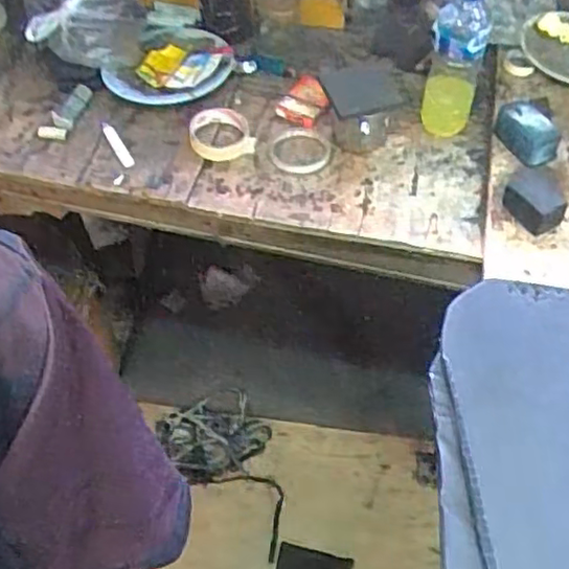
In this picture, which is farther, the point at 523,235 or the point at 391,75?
the point at 391,75

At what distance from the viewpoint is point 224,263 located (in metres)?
1.65

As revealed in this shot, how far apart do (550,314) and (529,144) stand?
272 millimetres

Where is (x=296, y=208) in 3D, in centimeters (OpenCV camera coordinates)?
(1.6, -9.9, 88.0)

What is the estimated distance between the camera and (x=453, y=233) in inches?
34.08

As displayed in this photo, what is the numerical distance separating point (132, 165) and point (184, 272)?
31.91 inches

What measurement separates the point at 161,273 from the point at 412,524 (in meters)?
0.83

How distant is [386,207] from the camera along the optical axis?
2.907ft

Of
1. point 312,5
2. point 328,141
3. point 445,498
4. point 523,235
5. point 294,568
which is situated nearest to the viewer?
point 445,498

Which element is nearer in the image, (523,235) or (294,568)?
(523,235)

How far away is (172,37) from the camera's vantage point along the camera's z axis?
3.449 ft

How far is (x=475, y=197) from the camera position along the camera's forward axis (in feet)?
2.96

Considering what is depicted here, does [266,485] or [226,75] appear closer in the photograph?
[226,75]

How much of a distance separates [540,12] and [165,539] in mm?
1019

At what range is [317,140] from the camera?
95.0 cm

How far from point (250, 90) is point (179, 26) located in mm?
190

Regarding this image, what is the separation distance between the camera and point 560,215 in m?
0.83

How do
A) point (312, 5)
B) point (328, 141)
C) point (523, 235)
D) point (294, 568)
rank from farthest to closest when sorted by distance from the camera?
point (294, 568) > point (312, 5) > point (328, 141) > point (523, 235)

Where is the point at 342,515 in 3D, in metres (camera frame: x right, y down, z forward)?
(0.126, 0.499, 1.483)

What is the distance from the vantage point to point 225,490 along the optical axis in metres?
1.51

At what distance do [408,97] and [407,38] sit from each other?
0.412 ft

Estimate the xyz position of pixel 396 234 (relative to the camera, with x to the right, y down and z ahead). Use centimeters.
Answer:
(14.4, -6.4, 86.5)

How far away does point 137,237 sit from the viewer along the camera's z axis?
5.482 feet
